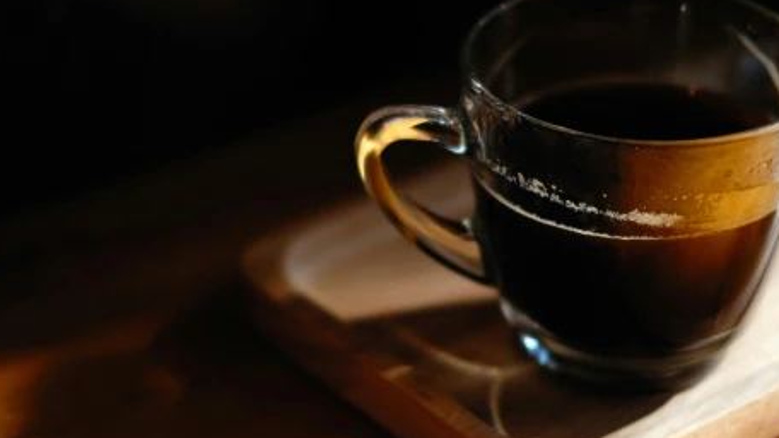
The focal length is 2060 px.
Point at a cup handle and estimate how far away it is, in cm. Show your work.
Pixel: (404, 207)
Opposite edges: (386, 108), (474, 281)
Apparent size = √((474 - 386)² + (281 - 108)²) = 194 px
Actual size ≈ 4.6 cm
Depth = focal length · actual size / apparent size = 2060 · 4.6 / 194 = 48.8 cm
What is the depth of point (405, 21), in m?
0.650
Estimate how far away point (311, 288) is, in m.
0.523
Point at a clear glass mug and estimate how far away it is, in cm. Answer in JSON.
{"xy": [619, 170], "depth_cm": 45.5}
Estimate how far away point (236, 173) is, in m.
0.602
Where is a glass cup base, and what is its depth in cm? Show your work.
Pixel: (614, 365)
Opposite edges: (520, 343), (706, 373)
Apparent size = √((706 - 520)² + (373 - 343)²) = 188 px
Actual size ≈ 4.5 cm
Depth = focal length · actual size / apparent size = 2060 · 4.5 / 188 = 49.3 cm
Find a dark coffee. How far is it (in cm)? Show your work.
Pixel: (638, 260)
Opposite edges: (569, 353), (696, 93)
Apparent size = √((696 - 569)² + (353 - 93)²) = 289 px
Actual size ≈ 6.7 cm
Depth = focal length · actual size / apparent size = 2060 · 6.7 / 289 = 47.8 cm
